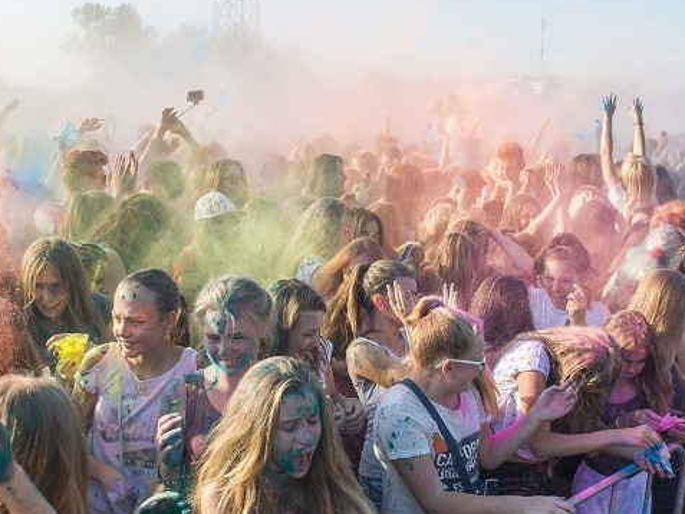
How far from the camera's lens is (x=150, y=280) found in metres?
3.36

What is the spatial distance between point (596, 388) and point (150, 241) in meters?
3.05

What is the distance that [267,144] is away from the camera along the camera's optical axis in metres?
16.8

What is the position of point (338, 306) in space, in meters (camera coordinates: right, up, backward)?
(-0.02, -0.25, -4.25)

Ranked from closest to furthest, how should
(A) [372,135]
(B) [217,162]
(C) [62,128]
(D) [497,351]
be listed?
(D) [497,351] < (B) [217,162] < (C) [62,128] < (A) [372,135]

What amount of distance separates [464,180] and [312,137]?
10.0 meters

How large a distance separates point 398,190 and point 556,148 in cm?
751

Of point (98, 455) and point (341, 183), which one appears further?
point (341, 183)

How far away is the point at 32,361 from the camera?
12.0 ft

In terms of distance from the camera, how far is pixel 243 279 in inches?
132

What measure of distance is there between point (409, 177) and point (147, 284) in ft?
14.7

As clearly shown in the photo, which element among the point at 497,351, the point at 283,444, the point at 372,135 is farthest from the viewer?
the point at 372,135

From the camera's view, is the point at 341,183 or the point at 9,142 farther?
the point at 9,142

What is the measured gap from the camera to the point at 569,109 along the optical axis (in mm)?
19244

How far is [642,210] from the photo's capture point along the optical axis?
22.0 ft

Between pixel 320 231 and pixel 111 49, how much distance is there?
48.7ft

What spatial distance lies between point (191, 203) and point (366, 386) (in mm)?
3551

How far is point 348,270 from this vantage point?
14.3ft

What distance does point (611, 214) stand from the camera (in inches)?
241

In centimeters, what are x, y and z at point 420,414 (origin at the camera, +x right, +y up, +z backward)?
(28, -57, -300)

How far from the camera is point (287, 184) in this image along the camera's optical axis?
822 cm

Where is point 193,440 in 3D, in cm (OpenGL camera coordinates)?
(-56, -69, -309)

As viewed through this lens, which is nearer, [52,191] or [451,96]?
[52,191]
